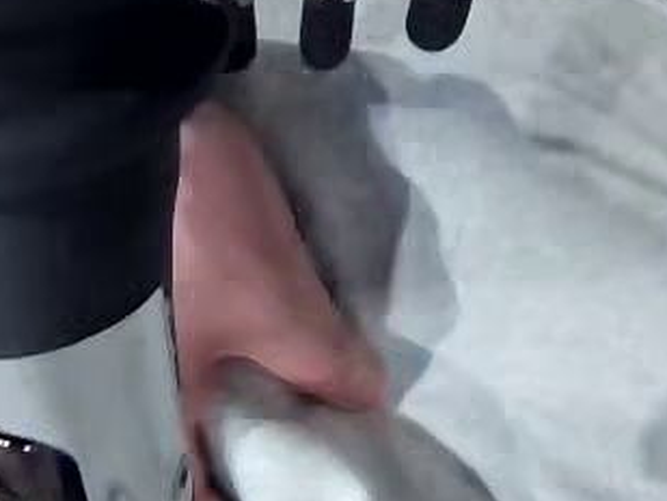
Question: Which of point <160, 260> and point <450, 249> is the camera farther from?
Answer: point <450, 249>

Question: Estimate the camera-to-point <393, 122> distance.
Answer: about 231 millimeters

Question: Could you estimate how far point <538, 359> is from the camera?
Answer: about 226 millimeters

